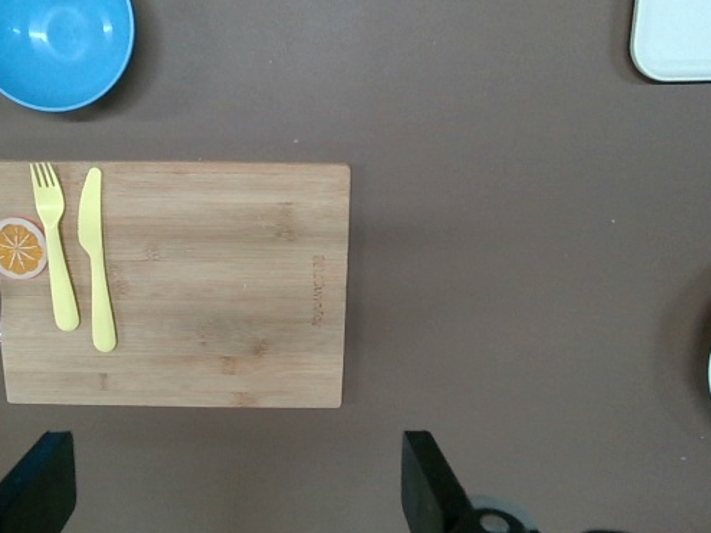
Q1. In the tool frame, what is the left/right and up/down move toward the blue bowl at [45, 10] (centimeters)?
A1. 18.3 centimeters left, then 22.2 centimeters up.

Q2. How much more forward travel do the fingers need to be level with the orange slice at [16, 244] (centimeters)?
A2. 34.5 centimeters.

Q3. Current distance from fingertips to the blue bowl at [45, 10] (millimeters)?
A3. 431 millimeters.

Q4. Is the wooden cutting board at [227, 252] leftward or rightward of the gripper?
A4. Left.

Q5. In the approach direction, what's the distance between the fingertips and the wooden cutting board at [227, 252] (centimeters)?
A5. 34.9 centimeters.

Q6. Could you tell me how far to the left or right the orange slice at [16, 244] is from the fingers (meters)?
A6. 0.226 meters left.

